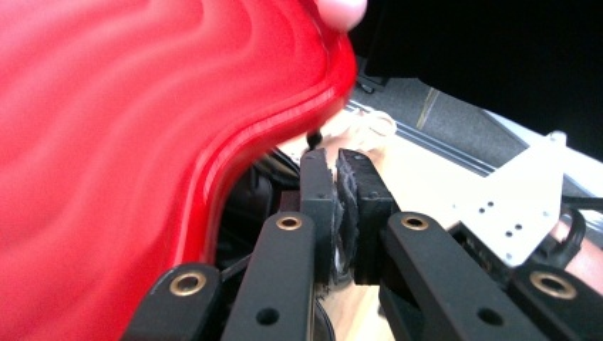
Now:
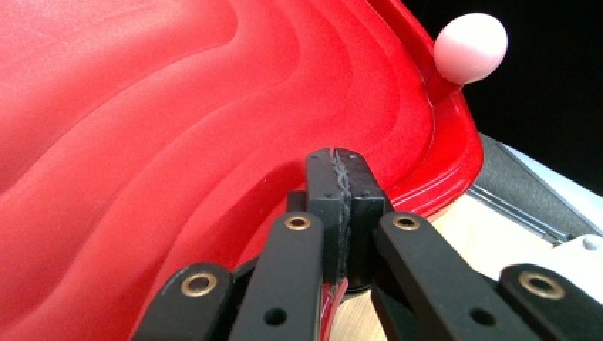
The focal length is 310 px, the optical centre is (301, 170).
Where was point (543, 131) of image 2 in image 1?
[515, 91]
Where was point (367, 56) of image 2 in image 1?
[267, 15]
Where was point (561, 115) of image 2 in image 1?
[529, 74]
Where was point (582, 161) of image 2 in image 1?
[552, 117]
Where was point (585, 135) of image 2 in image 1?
[552, 91]
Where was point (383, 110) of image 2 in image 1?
[281, 55]
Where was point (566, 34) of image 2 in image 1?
out of view
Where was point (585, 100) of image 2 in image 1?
[549, 57]
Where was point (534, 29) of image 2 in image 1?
out of view
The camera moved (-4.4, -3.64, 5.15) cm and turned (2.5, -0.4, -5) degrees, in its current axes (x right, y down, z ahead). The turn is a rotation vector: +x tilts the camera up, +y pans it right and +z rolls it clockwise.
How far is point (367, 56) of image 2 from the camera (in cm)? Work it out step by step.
In image 1: (267, 15)
Lens distortion: small
With the camera's turn undone = (267, 15) rotated by (-2.5, 0.4, 5) degrees = (283, 29)
Disparity in x = 283 - 367 = -84 px
Pixels from centre = 283 - 301 = -18 px
Depth = (focal length * move right - pixels from centre * move ahead) / disparity = (310 * (-4.4) - (-18) * 5.15) / (-84) = (-1364 - (-92.7)) / (-84) = -1271.3 / (-84) = 15.1 cm
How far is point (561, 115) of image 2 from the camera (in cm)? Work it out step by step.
In image 1: (529, 74)
Lens distortion: small
With the camera's turn undone = (529, 74) rotated by (-2.5, 0.4, 5) degrees = (537, 108)
Disparity in x = 537 - 561 = -24 px
Pixels from centre = 537 - 301 = 236 px
Depth = (focal length * move right - pixels from centre * move ahead) / disparity = (310 * (-4.4) - 236 * 5.15) / (-24) = (-1364 - 1215.4) / (-24) = -2579.4 / (-24) = 107.5 cm
